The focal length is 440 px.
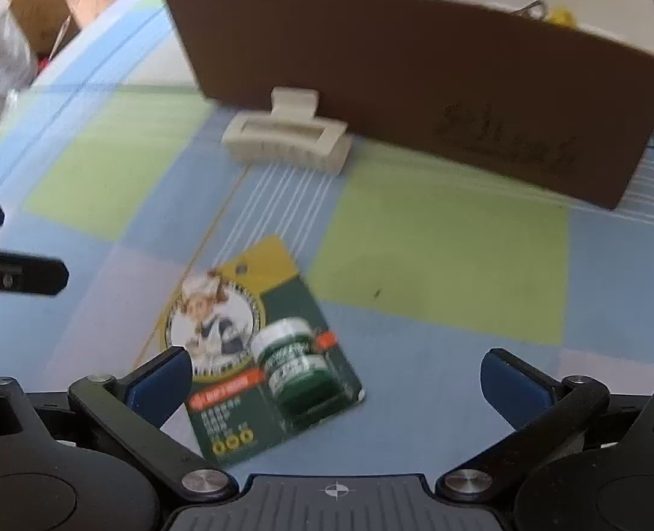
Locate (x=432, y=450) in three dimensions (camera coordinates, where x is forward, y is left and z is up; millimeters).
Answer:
(199, -50, -90)

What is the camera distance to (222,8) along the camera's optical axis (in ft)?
0.88

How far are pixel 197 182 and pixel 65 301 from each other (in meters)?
0.13

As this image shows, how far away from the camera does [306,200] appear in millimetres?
298

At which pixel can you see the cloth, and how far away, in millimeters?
[446,273], 251 millimeters

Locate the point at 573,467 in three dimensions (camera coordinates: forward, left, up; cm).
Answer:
(5.6, -3.7, -3.1)

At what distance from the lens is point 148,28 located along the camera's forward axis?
500 mm

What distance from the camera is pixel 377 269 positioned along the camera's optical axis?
26.0 centimetres

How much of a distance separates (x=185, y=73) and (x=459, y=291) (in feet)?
1.15

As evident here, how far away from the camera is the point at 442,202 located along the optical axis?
10.93 inches

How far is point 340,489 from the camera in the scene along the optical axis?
2.29 inches

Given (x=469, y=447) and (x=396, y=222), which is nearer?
(x=469, y=447)

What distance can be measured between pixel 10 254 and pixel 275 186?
186 millimetres

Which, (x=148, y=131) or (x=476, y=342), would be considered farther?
(x=148, y=131)

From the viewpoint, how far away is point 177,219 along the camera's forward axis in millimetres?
310

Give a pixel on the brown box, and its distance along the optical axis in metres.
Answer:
(428, 81), 0.246 metres

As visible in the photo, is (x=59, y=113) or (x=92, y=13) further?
(x=92, y=13)

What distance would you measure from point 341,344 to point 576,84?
0.614 feet

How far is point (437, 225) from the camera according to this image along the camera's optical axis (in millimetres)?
269
